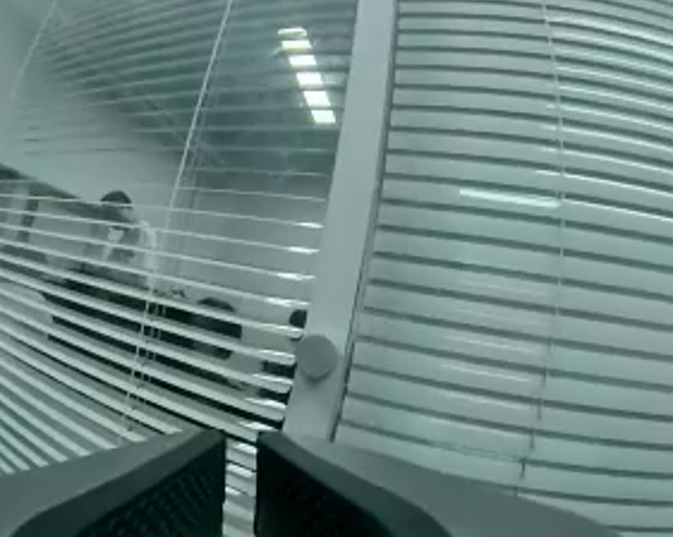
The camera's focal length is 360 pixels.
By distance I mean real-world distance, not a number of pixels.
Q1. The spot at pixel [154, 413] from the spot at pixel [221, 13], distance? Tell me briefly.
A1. It comes to 18.6 inches.

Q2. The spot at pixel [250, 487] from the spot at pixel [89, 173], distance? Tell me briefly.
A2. It comes to 15.8 inches.

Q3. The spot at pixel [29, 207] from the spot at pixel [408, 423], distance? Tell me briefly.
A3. It comes to 21.0 inches.

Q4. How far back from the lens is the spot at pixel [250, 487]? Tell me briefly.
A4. About 10.7 inches.

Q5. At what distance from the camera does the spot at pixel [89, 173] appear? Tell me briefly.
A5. The depth is 14.7 inches.

